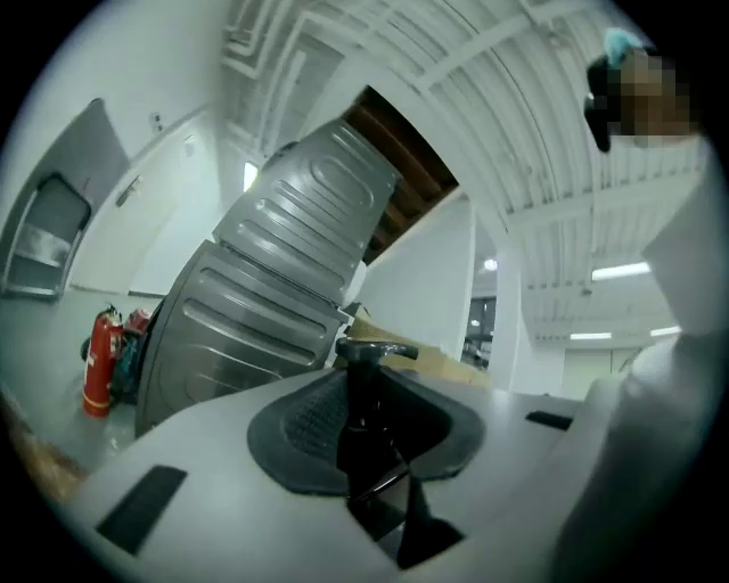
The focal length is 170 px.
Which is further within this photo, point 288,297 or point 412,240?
point 412,240

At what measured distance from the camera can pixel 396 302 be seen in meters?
1.604

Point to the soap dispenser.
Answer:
(366, 424)

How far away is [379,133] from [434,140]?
0.474 meters

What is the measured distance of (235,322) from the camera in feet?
1.321

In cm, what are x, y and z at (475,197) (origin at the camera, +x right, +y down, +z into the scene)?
(111.5, -87.2, 138.9)

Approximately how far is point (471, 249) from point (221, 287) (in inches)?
61.26

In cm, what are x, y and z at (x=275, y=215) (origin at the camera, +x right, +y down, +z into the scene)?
(-27.3, -22.3, 48.6)

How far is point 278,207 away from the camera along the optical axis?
493 millimetres

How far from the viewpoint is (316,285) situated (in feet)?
1.799

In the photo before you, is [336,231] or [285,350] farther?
[336,231]

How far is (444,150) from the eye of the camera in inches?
44.42

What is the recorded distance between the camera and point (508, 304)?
146.9 centimetres

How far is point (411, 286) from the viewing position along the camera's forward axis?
1.555 m

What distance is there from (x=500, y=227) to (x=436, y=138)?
116.8 centimetres

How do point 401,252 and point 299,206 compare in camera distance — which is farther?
point 401,252

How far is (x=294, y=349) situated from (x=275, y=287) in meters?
0.196

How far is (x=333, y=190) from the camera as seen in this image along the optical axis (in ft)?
2.009
